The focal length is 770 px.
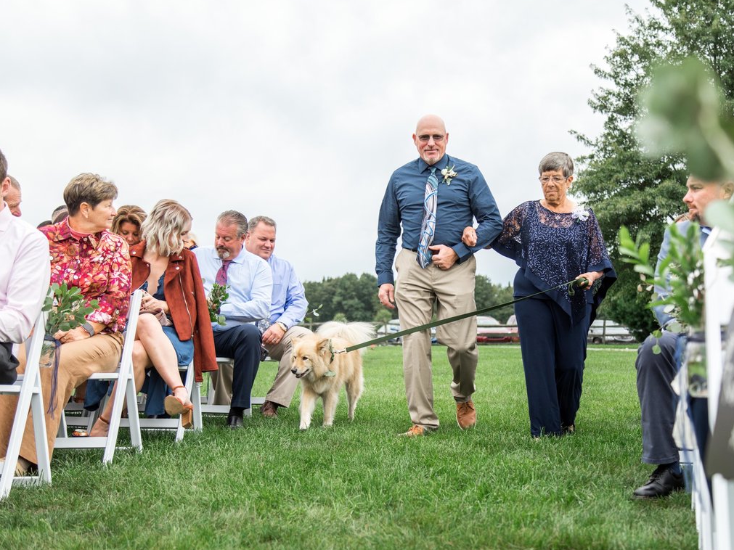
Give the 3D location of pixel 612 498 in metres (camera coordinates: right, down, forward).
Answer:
(1.15, 1.05, 3.60)

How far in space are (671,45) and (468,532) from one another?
2823 centimetres

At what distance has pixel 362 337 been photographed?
770 cm

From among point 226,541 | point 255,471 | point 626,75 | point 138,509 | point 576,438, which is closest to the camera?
point 226,541

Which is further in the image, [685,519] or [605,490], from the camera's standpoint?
[605,490]

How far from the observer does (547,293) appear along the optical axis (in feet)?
17.9

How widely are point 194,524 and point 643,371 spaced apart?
2159 millimetres

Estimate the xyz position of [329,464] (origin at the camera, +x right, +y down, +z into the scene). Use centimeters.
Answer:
(-22, 112, 455)

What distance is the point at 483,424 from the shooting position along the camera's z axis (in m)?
6.40

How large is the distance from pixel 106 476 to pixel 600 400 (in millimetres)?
5686

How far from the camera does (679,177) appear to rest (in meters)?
26.9

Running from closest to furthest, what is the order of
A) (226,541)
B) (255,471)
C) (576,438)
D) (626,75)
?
(226,541) < (255,471) < (576,438) < (626,75)

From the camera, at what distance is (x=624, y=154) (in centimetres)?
2780

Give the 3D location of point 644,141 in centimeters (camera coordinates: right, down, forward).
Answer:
(28, -13, 76)

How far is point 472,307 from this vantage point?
5985mm

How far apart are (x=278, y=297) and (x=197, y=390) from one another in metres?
1.77

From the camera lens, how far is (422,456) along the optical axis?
464 cm

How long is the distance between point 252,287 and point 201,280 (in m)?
1.18

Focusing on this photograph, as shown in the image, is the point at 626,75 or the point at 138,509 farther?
the point at 626,75

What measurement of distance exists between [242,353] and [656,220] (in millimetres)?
23534

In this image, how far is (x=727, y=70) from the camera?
85.1 ft

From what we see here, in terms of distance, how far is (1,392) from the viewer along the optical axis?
12.5 feet

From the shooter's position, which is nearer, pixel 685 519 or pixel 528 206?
pixel 685 519
